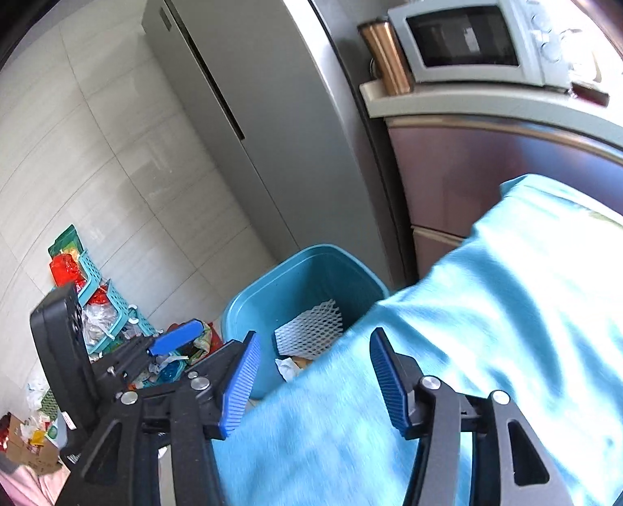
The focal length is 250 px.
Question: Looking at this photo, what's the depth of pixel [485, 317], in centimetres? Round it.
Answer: 14 centimetres

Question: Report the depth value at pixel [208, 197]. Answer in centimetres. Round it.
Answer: 127 centimetres

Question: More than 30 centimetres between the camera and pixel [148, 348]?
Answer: No

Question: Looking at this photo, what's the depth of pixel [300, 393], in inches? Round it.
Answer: 6 inches

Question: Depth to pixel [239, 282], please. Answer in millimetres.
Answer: 1518 millimetres

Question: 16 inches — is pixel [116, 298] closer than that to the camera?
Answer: No

